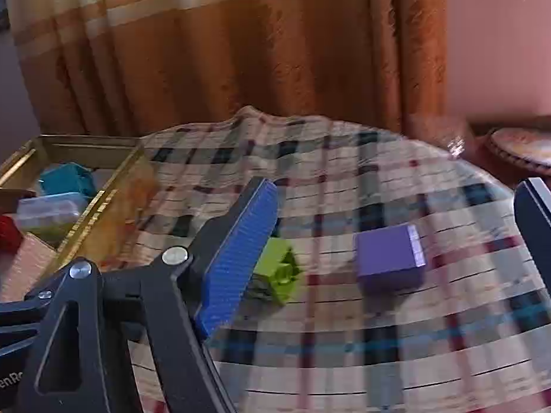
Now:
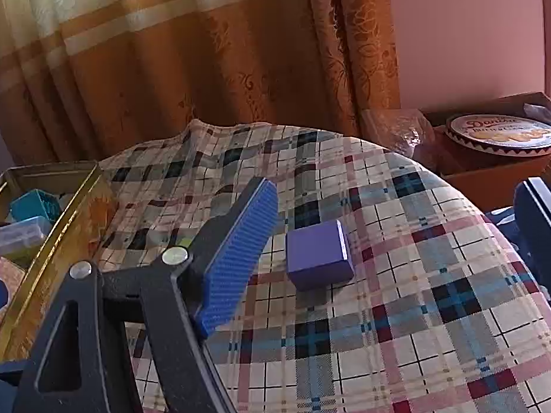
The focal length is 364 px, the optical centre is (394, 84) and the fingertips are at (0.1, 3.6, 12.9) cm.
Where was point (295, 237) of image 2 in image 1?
[366, 238]
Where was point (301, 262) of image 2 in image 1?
[374, 266]
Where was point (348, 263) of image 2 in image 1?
[421, 270]
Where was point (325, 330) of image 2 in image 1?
[395, 337]
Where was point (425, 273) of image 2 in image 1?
[498, 284]
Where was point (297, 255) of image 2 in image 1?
[369, 257]
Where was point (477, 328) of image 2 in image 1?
[549, 339]
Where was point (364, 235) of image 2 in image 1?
[435, 242]
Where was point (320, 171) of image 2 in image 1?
[385, 172]
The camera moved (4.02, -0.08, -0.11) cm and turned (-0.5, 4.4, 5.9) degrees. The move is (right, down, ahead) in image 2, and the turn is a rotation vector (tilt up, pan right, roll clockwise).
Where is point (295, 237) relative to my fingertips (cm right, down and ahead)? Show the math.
Match in image 1: (366, 238)
Lens distortion: too large to triangulate
Depth ≈ 21.6 cm
Right of the camera ≈ -6.4 cm
Down from the camera ≈ 9.9 cm
Offset = (right, down, depth) − fingertips = (-6.4, 9.9, 21.6) − (0.1, 3.6, 12.9) = (-6.5, 6.3, 8.7) cm
Between the fingers? no
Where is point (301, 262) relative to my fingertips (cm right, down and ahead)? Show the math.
Match in image 1: (374, 266)
Lens distortion: too large to triangulate
Depth ≈ 19.5 cm
Right of the camera ≈ -5.6 cm
Down from the camera ≈ 10.7 cm
Offset = (right, down, depth) − fingertips = (-5.6, 10.7, 19.5) − (0.1, 3.6, 12.9) = (-5.7, 7.1, 6.6) cm
Between the fingers? no
